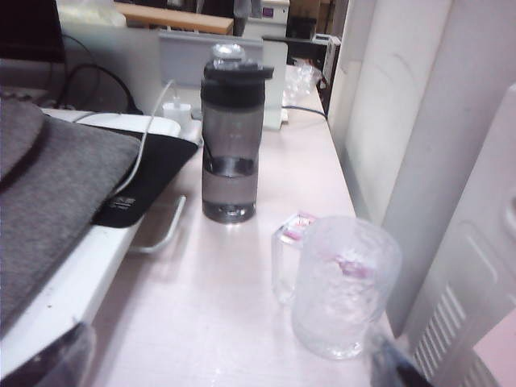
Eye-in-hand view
Compared with the spot now at the image centre, does the white stand at x=60, y=302 slip out of the picture later or earlier when the camera turns right? -> Earlier.
Does a tool sliding straight from the mug to the flask move toward the image's left edge? -> Yes.
If the flask drifted to the right in the image and the mug didn't move, would the two get closer horizontally? -> Yes.
If a radar at the camera scanned the scene, which of the flask or the mug would give the longer echo delay? -> The flask.
With image rows numbered from the top starting at zero, is the row number of the flask smaller than that of the mug? -> Yes.
Would the flask need a longer hook than the mug to pull it in to the camera? -> Yes.
